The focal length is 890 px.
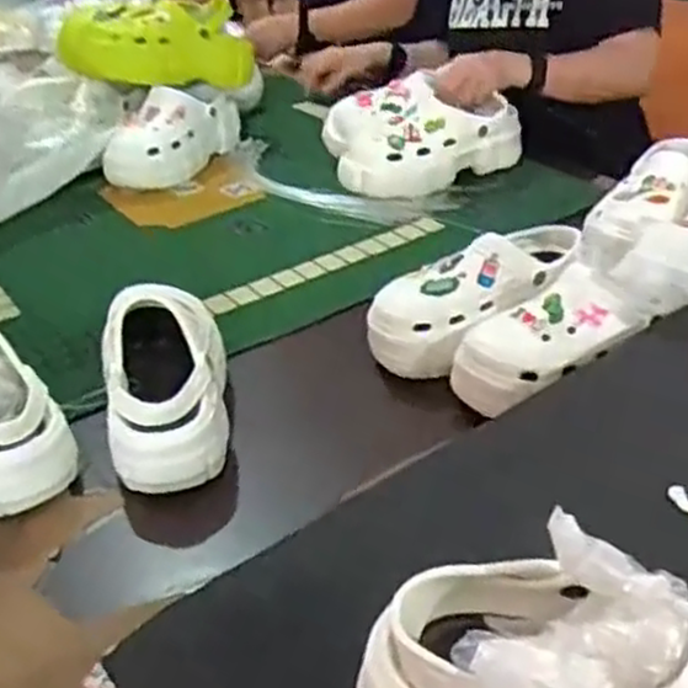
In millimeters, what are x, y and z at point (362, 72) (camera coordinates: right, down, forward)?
(33, -483, 1583)

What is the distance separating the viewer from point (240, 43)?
4.497ft

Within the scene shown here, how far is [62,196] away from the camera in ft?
3.931

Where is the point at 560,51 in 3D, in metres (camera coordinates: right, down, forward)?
(0.313, -0.423, 1.289)

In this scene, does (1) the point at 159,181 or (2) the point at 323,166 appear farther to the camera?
(2) the point at 323,166

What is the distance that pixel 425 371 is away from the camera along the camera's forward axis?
0.848m

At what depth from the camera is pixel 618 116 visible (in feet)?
4.503

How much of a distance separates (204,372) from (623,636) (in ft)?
1.601

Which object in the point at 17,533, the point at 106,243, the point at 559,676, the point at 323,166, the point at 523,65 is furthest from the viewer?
the point at 323,166

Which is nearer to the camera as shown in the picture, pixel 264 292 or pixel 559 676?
pixel 559 676

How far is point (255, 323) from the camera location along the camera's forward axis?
1005mm

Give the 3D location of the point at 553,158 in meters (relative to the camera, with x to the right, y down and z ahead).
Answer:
(0.313, -0.278, 1.333)

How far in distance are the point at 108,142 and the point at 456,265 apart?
0.631 metres

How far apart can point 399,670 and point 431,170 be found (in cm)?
89.9

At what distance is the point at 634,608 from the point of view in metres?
0.335

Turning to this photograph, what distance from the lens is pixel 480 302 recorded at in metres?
0.842

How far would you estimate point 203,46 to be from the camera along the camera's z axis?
1.320m

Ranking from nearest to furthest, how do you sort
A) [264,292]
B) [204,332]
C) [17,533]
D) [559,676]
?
[559,676] < [17,533] < [204,332] < [264,292]

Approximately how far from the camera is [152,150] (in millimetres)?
1226

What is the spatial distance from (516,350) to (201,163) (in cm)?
69.9

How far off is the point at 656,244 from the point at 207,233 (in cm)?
62.3

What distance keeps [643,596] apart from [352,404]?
28.83 inches

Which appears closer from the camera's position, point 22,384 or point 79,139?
point 22,384
